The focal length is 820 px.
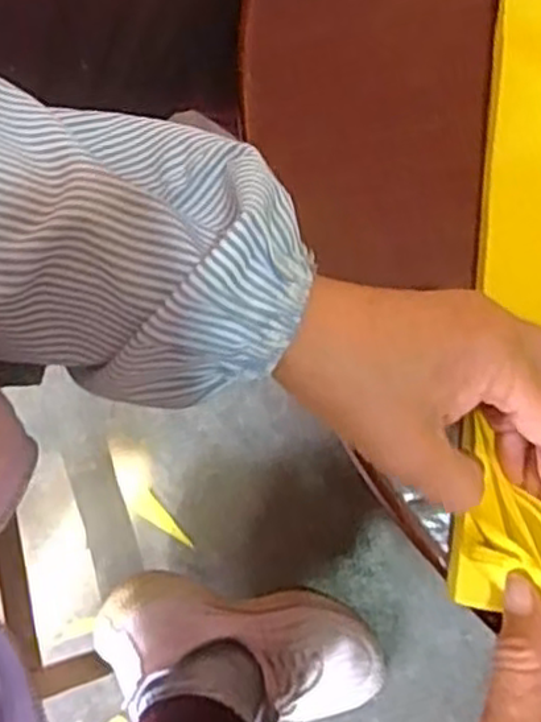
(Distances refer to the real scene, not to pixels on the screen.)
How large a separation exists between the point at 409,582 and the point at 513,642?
0.544 m

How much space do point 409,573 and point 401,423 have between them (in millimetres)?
598

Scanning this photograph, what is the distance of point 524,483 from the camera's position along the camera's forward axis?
0.352 m

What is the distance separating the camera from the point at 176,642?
2.340 feet

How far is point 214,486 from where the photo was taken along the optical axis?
2.891 feet

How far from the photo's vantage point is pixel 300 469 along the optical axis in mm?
878

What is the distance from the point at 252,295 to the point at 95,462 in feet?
2.081

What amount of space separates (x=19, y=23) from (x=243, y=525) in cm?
58.2

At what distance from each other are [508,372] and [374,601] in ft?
1.940

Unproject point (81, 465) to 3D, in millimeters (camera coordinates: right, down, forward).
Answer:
(-190, 96, 888)

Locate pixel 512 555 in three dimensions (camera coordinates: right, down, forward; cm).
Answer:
(9.7, 7.3, 34.4)

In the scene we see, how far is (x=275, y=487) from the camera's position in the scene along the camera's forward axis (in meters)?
0.879

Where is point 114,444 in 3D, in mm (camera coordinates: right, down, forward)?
(-157, 75, 879)

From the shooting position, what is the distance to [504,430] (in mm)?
361

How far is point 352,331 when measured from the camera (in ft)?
1.001

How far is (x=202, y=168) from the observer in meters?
0.328

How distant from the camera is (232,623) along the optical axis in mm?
752

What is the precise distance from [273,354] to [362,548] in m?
0.603
